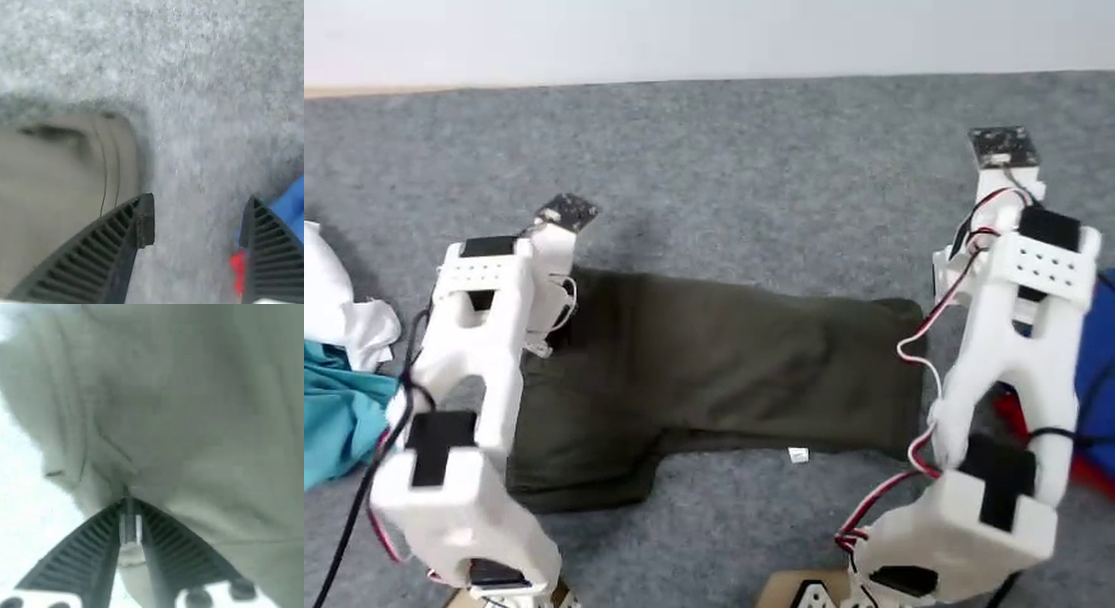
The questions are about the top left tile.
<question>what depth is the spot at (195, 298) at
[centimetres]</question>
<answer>About 21.4 cm</answer>
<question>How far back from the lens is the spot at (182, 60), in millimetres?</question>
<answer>About 189 mm</answer>
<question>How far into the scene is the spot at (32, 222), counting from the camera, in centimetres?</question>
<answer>About 20.6 cm</answer>
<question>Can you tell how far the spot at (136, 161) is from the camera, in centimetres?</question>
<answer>About 19.9 cm</answer>
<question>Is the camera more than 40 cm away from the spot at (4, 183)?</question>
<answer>No</answer>
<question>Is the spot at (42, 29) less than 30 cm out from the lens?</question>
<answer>Yes</answer>
